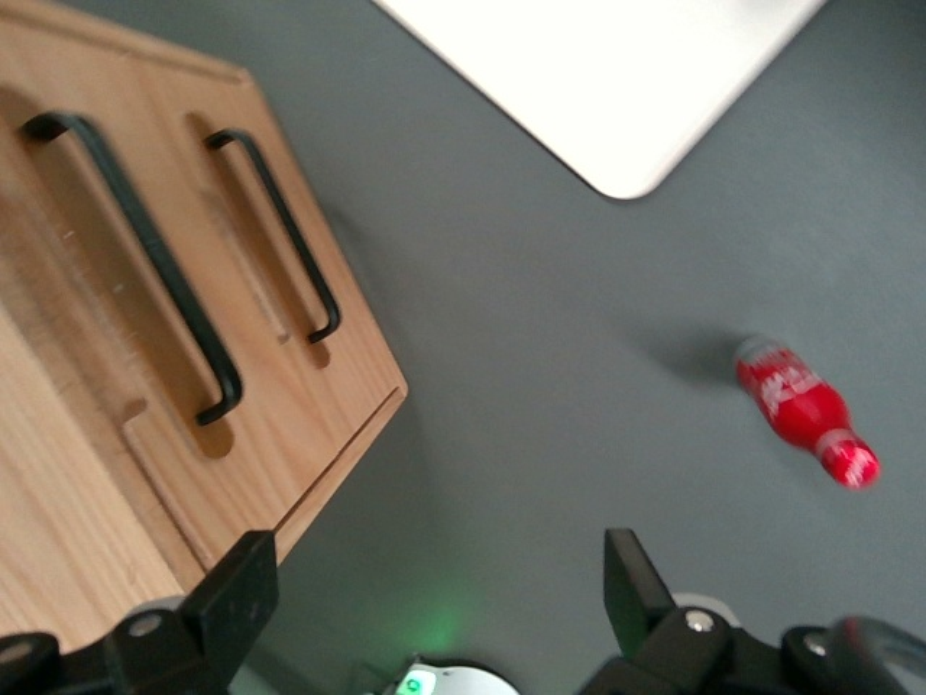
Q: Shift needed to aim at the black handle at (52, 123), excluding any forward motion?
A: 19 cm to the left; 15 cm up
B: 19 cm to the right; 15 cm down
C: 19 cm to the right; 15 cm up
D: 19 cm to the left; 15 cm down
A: A
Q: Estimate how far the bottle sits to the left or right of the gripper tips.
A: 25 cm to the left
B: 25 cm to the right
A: B
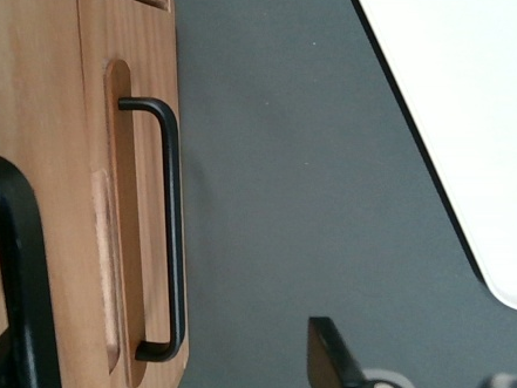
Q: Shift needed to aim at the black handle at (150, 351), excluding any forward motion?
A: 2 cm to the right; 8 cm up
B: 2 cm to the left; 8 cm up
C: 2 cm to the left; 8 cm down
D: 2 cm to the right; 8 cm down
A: C
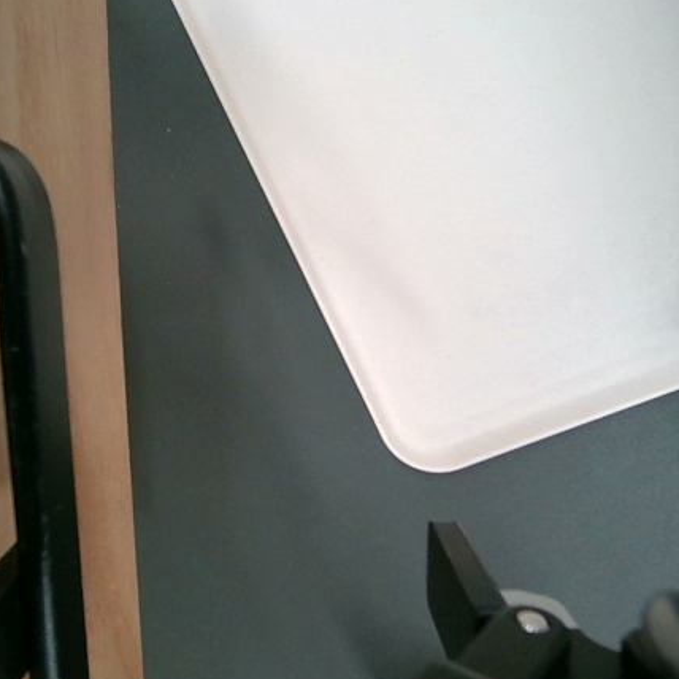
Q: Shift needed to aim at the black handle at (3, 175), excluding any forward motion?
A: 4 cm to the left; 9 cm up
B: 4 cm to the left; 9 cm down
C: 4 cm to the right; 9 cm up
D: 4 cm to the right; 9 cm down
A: A
